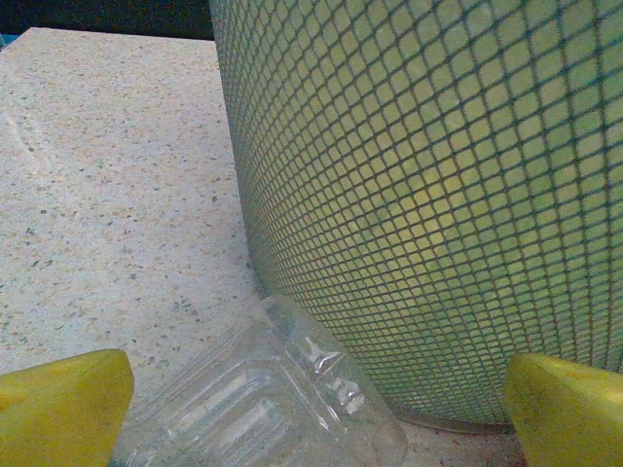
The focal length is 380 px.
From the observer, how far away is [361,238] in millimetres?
94

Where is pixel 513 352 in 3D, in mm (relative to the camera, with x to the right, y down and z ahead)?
(56, 33, 103)

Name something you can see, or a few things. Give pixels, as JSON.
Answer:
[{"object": "clear bottle", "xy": [263, 398]}]

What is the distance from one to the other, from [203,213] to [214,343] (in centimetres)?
8.9

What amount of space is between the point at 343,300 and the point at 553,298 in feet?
0.180

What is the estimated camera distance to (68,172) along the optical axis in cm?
24.7

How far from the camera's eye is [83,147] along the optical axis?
265mm

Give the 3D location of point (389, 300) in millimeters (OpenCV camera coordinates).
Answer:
(21, 18, 104)

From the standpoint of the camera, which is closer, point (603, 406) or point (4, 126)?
point (603, 406)

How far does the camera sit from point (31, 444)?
0.063 metres

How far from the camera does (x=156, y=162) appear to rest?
0.853ft

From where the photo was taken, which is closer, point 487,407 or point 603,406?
point 603,406

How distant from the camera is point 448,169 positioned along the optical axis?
70 millimetres

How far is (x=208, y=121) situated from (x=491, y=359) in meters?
0.264

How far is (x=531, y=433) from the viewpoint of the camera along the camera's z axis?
83 mm

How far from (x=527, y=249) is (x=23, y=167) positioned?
0.292 meters

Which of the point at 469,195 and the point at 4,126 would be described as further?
the point at 4,126

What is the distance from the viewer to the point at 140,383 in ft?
0.529
